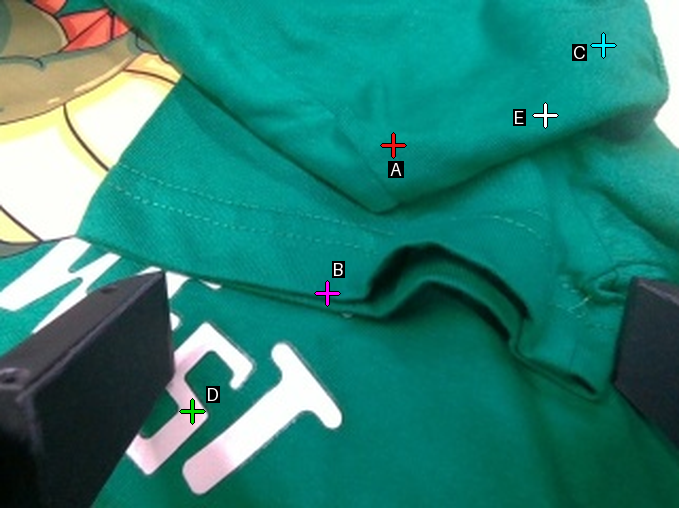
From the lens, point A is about 3.6 inches away.
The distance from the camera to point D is 3.2 inches.
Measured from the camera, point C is 3.5 inches away.
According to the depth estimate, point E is 3.4 inches from the camera.
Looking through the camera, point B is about 3.4 inches away.
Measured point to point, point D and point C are 4.1 inches apart.
